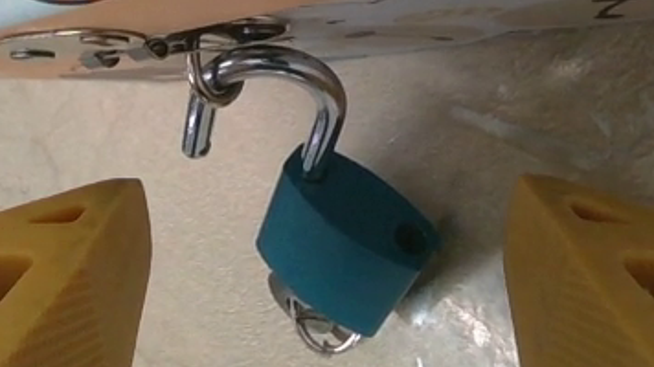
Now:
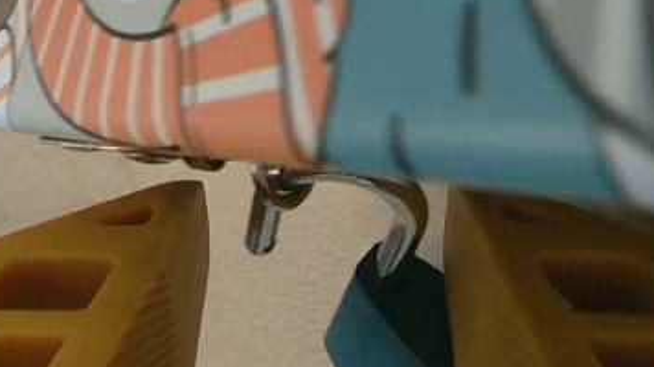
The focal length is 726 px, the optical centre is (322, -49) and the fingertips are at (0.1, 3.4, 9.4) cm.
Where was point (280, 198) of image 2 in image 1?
[215, 97]
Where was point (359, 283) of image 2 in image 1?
[286, 178]
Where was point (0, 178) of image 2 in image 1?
out of view
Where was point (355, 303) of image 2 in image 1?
[284, 199]
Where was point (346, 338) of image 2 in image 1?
[276, 233]
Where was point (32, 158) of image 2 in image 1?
out of view
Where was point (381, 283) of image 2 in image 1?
[307, 176]
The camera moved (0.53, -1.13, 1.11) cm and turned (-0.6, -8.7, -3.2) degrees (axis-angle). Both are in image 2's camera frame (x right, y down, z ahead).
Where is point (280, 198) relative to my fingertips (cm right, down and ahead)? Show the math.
Same point in image 1: (215, 97)
Lens distortion: small
Corrected for the turn = (215, 97) rotated by (0.6, 8.7, 3.2) degrees = (318, 84)
Parallax in y = 84 - 198 = -114 px
Pixels from centre = 84 - (-49) = 133 px
Depth = (focal length · move down - pixels from centre · move ahead) / parallax = (726 · (-1.13) - 133 · 1.11) / (-114) = (-820.38 - 147.63) / (-114) = -968.01 / (-114) = 8.5 cm
Right of the camera = (x - centre x) · depth / focal length = (280 - 322) · 8.5 / 726 = -0.5 cm
Down from the camera = (y - centre y) · depth / focal length = (198 - (-49)) · 8.5 / 726 = 2.9 cm
Offset = (right, down, depth) - fingertips = (-0.5, 2.9, 8.5) - (0.1, 3.4, 9.4) = (-0.6, -0.5, -0.9) cm
Between the fingers? yes
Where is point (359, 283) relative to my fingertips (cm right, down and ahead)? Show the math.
Same point in image 1: (286, 178)
Lens distortion: small
Corrected for the turn = (286, 178) rotated by (0.6, 8.7, 3.2) degrees = (384, 171)
Parallax in y = 171 - 283 = -112 px
Pixels from centre = 171 - (-49) = 220 px
Depth = (focal length · move down - pixels from centre · move ahead) / parallax = (726 · (-1.13) - 220 · 1.11) / (-112) = (-820.38 - 244.2) / (-112) = -1064.58 / (-112) = 9.5 cm
Right of the camera = (x - centre x) · depth / focal length = (359 - 322) · 9.5 / 726 = 0.5 cm
Down from the camera = (y - centre y) · depth / focal length = (283 - (-49)) · 9.5 / 726 = 4.3 cm
Offset = (right, down, depth) - fingertips = (0.5, 4.3, 9.5) - (0.1, 3.4, 9.4) = (0.4, 0.9, 0.1) cm
Between the fingers? yes
